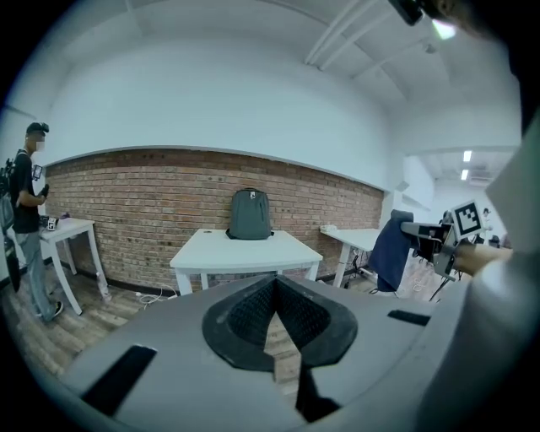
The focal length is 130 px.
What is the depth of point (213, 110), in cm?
78.4
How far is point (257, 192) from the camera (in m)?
1.067
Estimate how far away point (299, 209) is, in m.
1.292
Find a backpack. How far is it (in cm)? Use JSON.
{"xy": [250, 213], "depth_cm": 90.3}
